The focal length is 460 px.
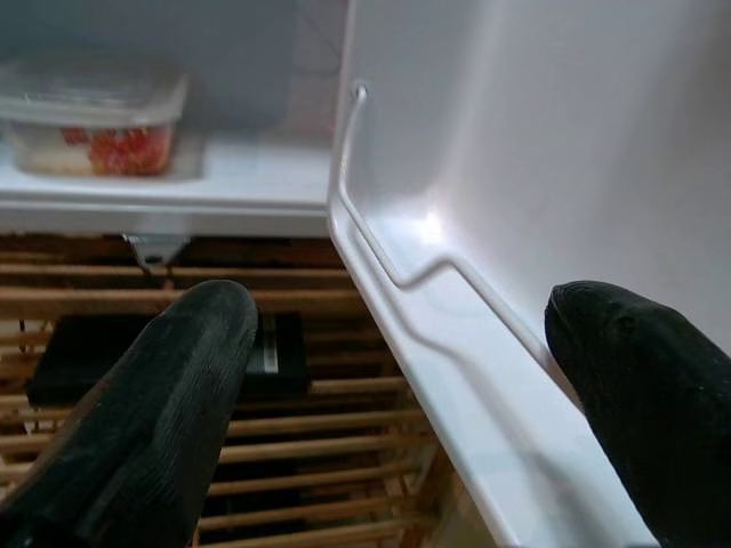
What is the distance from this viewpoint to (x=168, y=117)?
350mm

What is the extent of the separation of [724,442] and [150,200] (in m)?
0.340

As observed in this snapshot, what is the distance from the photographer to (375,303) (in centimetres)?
19.3

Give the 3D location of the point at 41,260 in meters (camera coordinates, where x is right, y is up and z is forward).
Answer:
(-0.241, 0.004, 0.339)

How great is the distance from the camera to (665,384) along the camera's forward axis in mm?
66

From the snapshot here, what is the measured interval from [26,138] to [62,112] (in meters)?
0.039

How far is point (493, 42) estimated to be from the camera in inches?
8.30

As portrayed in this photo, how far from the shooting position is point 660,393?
2.65 inches

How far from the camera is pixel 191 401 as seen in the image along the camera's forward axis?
0.065 m

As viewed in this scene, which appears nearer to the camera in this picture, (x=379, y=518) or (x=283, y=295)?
(x=283, y=295)

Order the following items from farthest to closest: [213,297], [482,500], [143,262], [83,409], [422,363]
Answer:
[143,262], [422,363], [482,500], [213,297], [83,409]

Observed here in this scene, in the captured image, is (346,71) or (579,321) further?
(346,71)

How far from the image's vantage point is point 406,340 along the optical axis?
0.583ft

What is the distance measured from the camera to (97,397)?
0.198ft

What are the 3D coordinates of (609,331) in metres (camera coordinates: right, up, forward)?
(0.042, -0.011, 0.078)

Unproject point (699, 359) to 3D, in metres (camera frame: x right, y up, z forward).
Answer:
(0.047, -0.013, 0.065)

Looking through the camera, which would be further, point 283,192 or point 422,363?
point 283,192

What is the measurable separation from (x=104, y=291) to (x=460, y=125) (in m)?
0.256

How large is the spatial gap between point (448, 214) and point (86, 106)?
0.262m

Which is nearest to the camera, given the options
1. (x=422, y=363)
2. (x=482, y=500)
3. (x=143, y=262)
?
(x=482, y=500)

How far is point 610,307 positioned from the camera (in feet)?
0.264

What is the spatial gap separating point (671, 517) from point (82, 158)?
384 millimetres

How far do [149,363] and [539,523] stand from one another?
0.354ft
